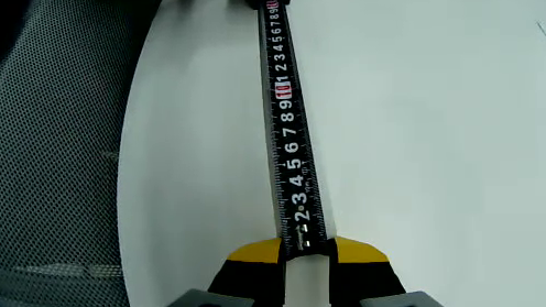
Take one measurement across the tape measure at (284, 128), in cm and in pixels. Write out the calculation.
Real span ≈ 2.4 cm
Edge pixels: (267, 132), (306, 125)
Span in the image = √((306 - 267)² + (132 - 125)²) = 40 px
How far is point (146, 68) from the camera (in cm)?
18.4
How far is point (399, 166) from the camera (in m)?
0.141
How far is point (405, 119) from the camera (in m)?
0.153
